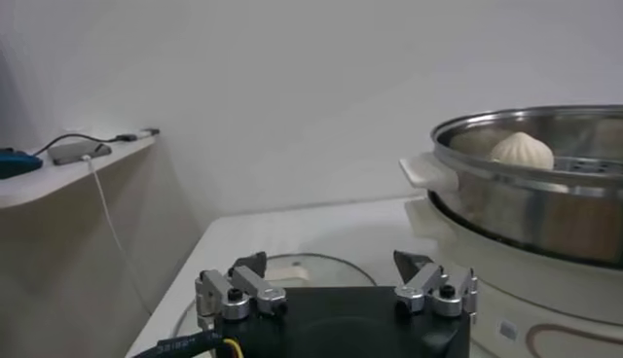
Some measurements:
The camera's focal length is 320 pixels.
camera range gap the spot at pixel (399, 155) over the spot at pixel (543, 159) - 31.0 cm.
more remote of the spot at pixel (603, 228) and the spot at pixel (280, 300) - The spot at pixel (603, 228).
the spot at pixel (251, 144)/the spot at pixel (50, 171) closer to camera - The spot at pixel (50, 171).
